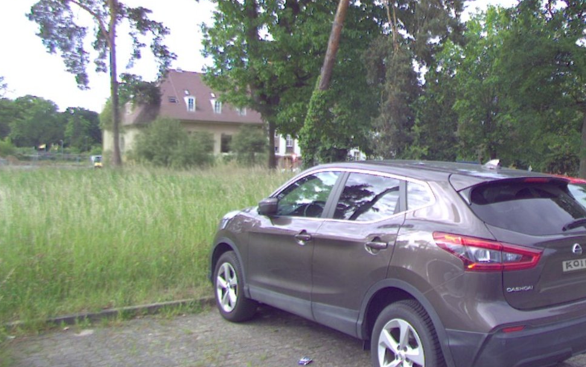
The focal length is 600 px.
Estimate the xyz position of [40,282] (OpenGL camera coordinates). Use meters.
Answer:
(-2.46, -0.94, -6.51)

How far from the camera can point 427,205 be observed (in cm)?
389

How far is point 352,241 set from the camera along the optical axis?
173 inches

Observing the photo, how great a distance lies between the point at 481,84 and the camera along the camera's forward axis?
5391cm

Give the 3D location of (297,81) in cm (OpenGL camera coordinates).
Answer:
(31, 537, -3329)

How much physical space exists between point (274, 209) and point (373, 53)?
2355 centimetres

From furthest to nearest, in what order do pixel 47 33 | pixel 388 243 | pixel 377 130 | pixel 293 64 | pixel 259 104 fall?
1. pixel 47 33
2. pixel 293 64
3. pixel 259 104
4. pixel 377 130
5. pixel 388 243

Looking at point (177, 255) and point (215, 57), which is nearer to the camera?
point (177, 255)

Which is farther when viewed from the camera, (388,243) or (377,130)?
(377,130)

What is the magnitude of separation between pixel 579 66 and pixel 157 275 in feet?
92.8

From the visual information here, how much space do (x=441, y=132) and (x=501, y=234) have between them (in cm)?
5378

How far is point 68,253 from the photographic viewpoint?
7.01 metres

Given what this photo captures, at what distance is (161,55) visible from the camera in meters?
45.1

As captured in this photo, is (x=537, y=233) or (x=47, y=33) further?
(x=47, y=33)

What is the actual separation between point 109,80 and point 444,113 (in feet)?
97.6

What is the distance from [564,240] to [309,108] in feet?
85.0

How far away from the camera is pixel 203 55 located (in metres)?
34.4

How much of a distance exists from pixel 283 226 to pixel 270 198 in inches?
15.4

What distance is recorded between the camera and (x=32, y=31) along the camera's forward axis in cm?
4464

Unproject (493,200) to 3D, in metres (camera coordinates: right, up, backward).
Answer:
(1.49, -0.13, -4.30)

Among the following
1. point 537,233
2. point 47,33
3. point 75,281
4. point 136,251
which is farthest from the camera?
point 47,33

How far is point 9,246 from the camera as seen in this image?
6.68m

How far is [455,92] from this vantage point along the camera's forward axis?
55.8 meters
